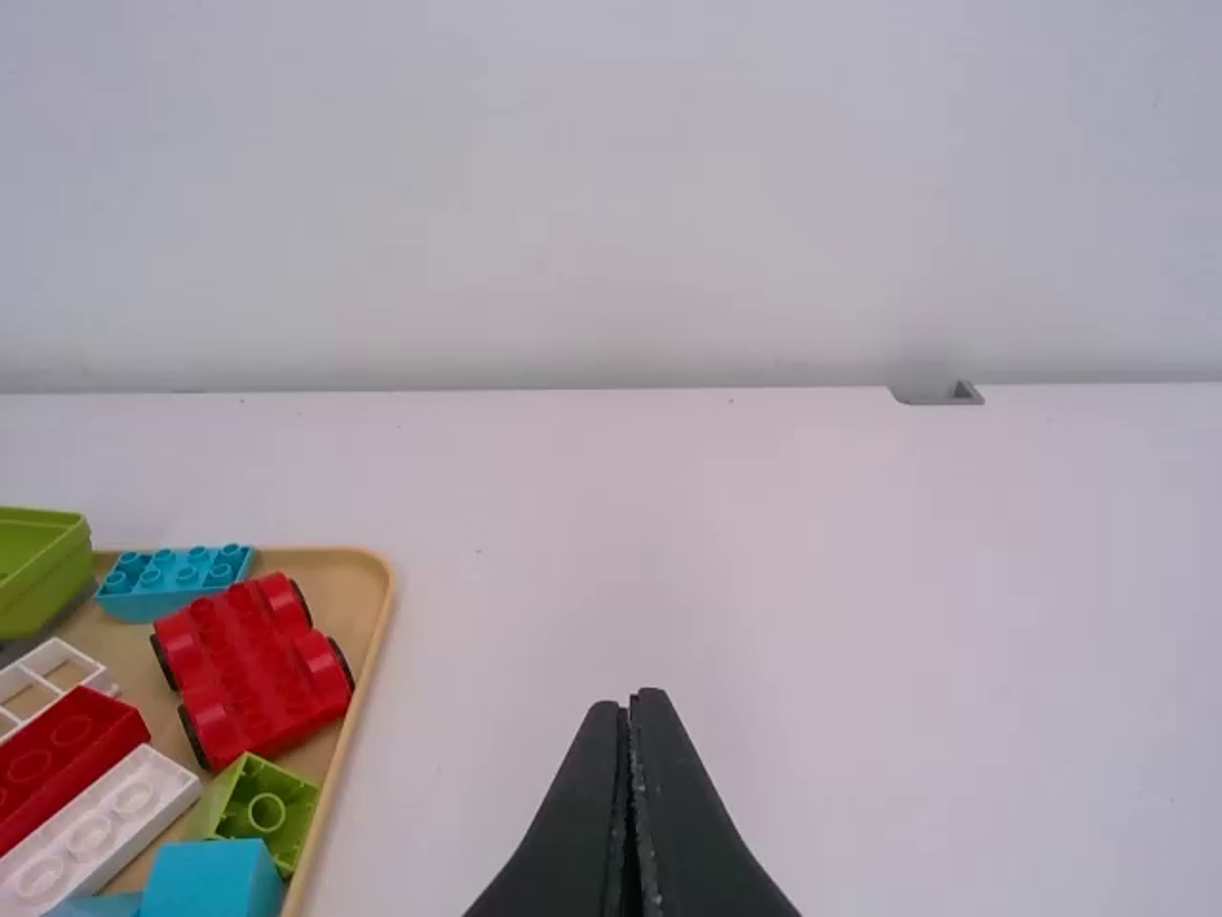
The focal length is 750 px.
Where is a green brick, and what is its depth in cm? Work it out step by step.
Position in the image: (264, 812)
Edges: (208, 788), (306, 835)
Size in pixels = sqrt((306 - 208)^2 + (835 - 788)^2) = 109 px
Actual size ≈ 3.9 cm
Depth = focal length * actual size / size in pixels = 750 * 3.9 / 109 = 26.8 cm
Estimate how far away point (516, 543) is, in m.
0.412
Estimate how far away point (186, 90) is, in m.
0.469
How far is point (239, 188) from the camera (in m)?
0.502
